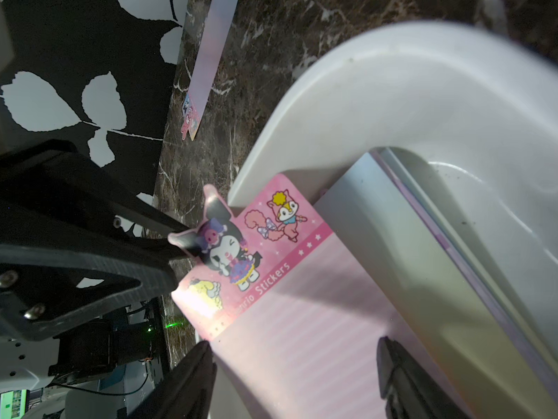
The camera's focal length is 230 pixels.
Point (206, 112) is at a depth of 33.5cm.
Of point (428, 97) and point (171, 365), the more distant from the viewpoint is point (171, 365).
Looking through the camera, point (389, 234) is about 10.2cm away.
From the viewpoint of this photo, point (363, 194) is 10.6cm away.
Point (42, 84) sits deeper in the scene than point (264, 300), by 34.5cm.
